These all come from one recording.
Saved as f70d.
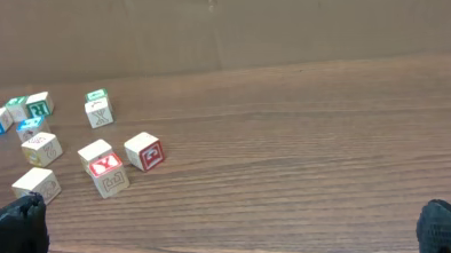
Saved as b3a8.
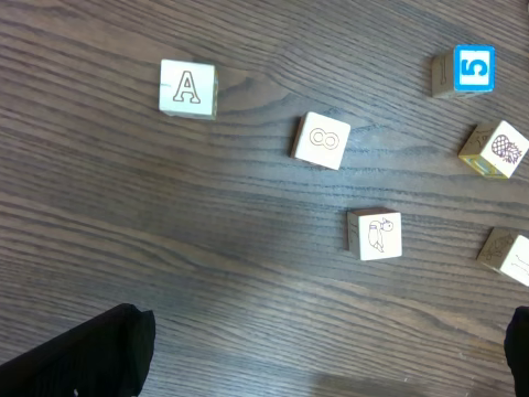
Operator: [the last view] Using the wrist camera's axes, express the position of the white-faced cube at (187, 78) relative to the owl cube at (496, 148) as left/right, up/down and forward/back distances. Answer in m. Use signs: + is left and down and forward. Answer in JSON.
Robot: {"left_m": 0.201, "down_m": -0.035, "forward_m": -0.042}
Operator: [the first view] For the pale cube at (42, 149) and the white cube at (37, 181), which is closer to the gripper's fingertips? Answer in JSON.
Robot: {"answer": "white cube"}
